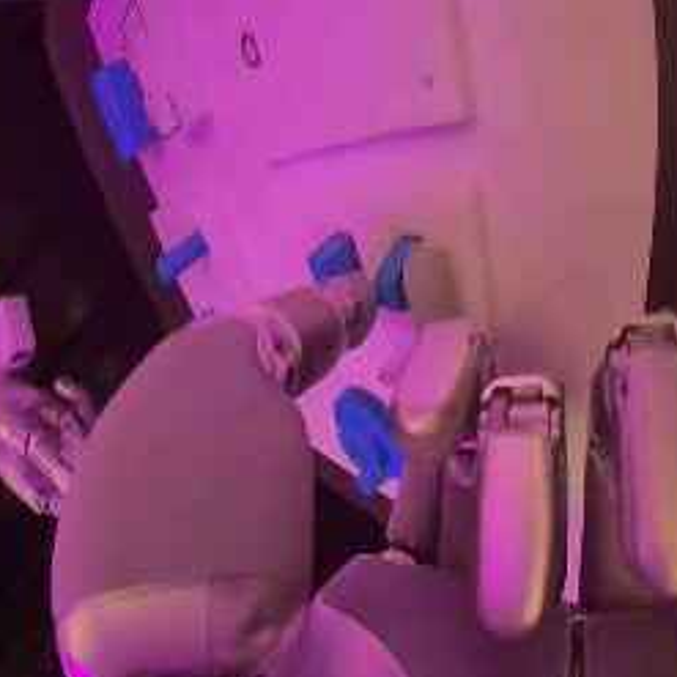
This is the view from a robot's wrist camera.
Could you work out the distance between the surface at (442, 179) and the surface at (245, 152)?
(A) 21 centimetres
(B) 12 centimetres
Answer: B
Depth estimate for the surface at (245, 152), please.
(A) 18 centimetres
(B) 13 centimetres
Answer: A
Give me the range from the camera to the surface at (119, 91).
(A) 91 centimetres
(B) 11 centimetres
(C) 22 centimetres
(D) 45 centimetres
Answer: C
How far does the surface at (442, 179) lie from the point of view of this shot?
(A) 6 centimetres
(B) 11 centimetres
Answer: B
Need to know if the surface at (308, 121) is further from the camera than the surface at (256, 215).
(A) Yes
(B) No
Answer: B
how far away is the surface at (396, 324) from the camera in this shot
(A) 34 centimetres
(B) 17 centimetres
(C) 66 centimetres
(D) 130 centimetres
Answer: B
